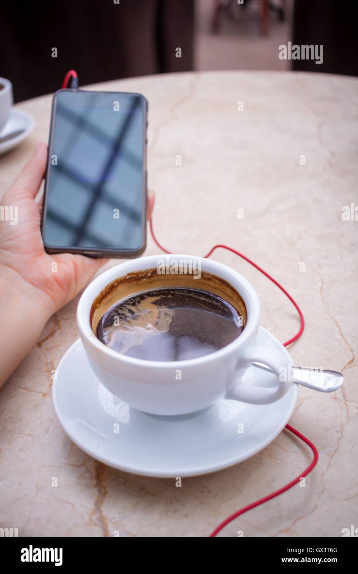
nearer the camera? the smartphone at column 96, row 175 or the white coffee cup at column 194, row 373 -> white coffee cup
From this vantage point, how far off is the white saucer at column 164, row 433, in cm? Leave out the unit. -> 41.0
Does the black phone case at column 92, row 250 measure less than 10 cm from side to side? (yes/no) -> yes
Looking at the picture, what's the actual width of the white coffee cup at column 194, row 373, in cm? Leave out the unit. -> 11.7
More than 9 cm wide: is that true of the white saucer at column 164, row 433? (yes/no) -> yes
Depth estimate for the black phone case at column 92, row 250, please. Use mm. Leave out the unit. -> 556
